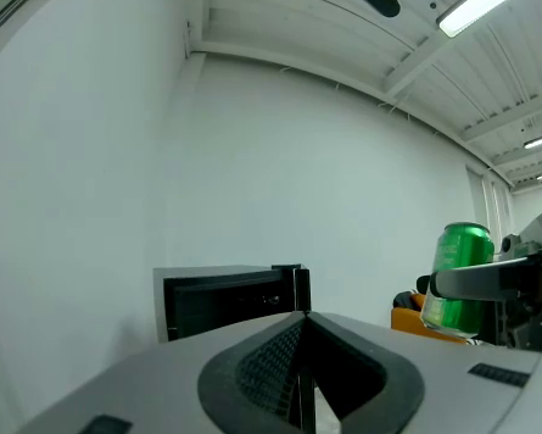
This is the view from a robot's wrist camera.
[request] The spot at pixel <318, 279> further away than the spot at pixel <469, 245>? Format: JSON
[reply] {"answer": true}
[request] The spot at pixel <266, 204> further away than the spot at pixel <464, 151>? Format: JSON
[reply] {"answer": false}
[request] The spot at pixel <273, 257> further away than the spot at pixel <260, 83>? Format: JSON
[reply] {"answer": false}
